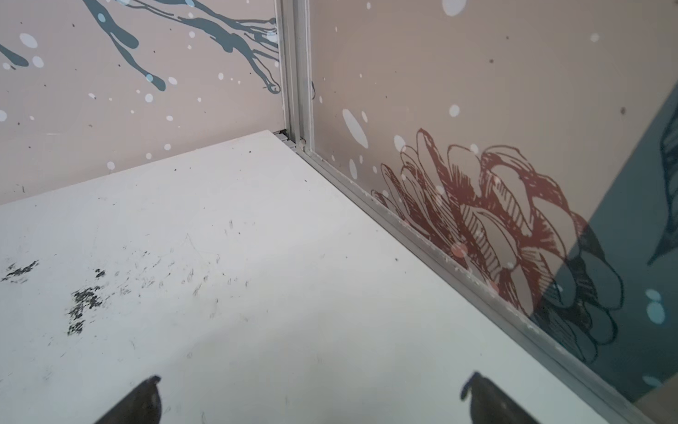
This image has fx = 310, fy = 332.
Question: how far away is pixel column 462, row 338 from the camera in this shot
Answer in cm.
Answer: 25.0 centimetres

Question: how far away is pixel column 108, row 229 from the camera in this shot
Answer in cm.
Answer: 32.6 centimetres

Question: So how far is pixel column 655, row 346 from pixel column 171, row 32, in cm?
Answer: 56.9 centimetres

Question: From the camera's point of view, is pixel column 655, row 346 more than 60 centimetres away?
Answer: no

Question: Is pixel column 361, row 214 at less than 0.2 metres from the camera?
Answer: no

